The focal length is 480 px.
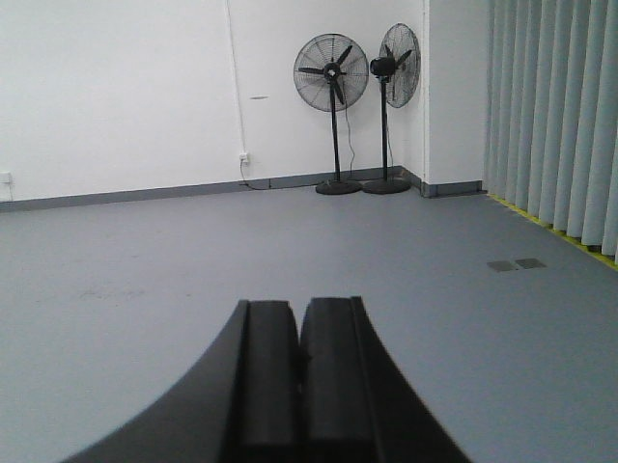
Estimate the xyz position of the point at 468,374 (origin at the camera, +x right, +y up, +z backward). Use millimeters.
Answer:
(549, -532, -1547)

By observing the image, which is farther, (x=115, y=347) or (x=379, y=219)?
(x=379, y=219)

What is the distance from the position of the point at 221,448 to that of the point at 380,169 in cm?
413.4

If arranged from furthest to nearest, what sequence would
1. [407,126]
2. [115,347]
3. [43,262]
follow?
[407,126], [43,262], [115,347]

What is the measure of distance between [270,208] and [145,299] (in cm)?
146.5

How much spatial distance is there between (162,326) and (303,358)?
2043 mm

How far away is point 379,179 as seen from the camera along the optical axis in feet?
13.29

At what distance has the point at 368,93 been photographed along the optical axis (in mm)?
3948

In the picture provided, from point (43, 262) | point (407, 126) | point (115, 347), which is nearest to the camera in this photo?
point (115, 347)

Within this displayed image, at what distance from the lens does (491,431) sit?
130.3 cm

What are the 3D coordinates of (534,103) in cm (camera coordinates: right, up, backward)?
(133.0, 59.7, -271.0)

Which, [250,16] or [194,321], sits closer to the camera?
[194,321]

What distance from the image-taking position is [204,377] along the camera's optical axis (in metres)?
0.09

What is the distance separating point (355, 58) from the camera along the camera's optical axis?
3.87 metres

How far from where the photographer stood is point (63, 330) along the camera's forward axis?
6.727ft

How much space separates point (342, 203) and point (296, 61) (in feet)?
4.09

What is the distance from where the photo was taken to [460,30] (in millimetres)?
3183

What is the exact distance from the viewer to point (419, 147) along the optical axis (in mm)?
3568

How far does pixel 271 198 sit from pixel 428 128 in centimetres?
132.8

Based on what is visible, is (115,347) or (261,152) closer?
(115,347)

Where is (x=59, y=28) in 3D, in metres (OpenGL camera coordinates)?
(-1.860, 1.417, -3.761)

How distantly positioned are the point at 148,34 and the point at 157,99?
505 mm

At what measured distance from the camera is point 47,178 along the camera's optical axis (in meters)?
4.09
